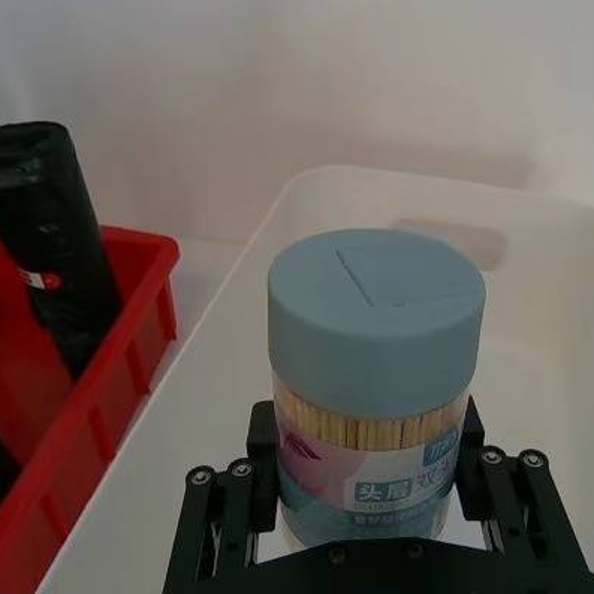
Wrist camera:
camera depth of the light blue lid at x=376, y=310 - 10.8 cm.
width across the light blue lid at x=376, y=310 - 4.1 cm.
